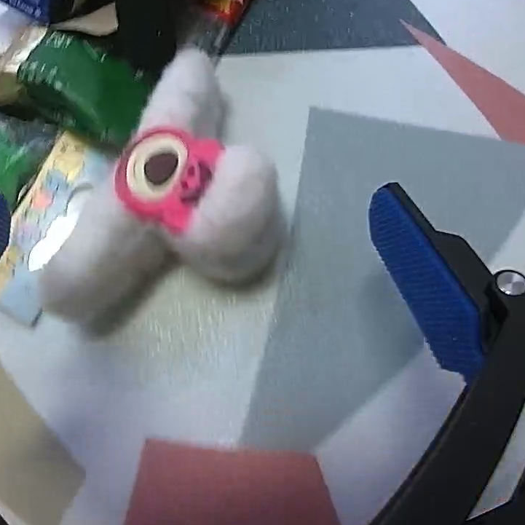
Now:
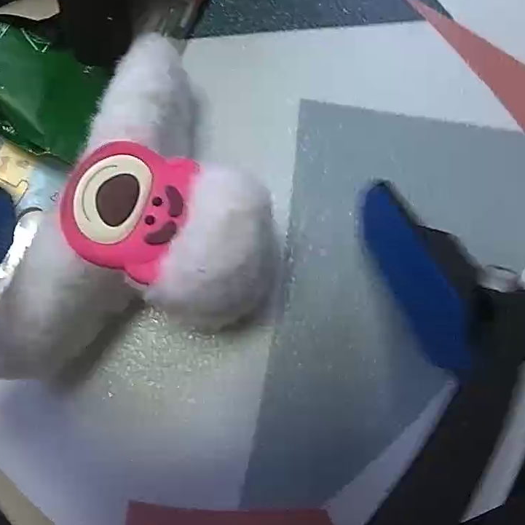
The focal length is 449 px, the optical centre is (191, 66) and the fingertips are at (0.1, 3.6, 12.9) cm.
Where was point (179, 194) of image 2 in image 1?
[208, 167]
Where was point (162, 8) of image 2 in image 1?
[200, 29]
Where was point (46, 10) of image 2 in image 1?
[107, 25]
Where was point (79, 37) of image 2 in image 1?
[133, 48]
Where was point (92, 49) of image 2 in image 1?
[143, 58]
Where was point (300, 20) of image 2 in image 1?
[314, 42]
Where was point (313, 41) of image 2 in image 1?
[324, 60]
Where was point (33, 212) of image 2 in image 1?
[84, 188]
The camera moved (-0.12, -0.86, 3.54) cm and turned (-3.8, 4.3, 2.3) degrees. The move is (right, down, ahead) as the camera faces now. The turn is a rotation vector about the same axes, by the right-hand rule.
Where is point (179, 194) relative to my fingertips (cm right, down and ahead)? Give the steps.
Match in image 1: (208, 167)
Lens distortion: small
Without the rotation = (208, 167) rotated by (3.8, -4.3, -2.3) degrees = (178, 136)
Parallax in y = 136 − 194 = -58 px
Pixels from centre = 136 − 66 = 70 px
Depth = (focal length × move down − pixels from centre × move ahead) ÷ parallax = (449 × (-0.86) − 70 × 3.54) ÷ (-58) = (-386.14 − 247.8) ÷ (-58) = -633.94 ÷ (-58) = 10.9 cm
Right of the camera = (x − centre x) × depth ÷ focal length = (179 − 191) × 10.9 ÷ 449 = -0.3 cm
Down from the camera = (y − centre y) × depth ÷ focal length = (194 − 66) × 10.9 ÷ 449 = 3.1 cm
Offset = (right, down, depth) − fingertips = (-0.3, 3.1, 10.9) − (0.1, 3.6, 12.9) = (-0.4, -0.5, -2.0) cm
Would closing now pinch that exact spot? yes
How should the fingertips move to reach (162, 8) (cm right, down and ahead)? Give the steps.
Match in image 1: (200, 29)
Lens distortion: small
Without the rotation = (200, 29) rotated by (3.8, -4.3, -2.3) degrees = (164, -1)
Parallax in y = -1 − 8 = -9 px, too small to triangulate
Depth ≈ 17.1 cm
Right of the camera = (x − centre x) × depth ÷ focal length = (162 − 191) × 17.1 ÷ 449 = -1.1 cm
Down from the camera = (y − centre y) × depth ÷ focal length = (8 − 66) × 17.1 ÷ 449 = -2.2 cm
Offset = (right, down, depth) − fingertips = (-1.1, -2.2, 17.1) − (0.1, 3.6, 12.9) = (-1.2, -5.8, 4.2) cm
Would closing now pinch that exact spot? no
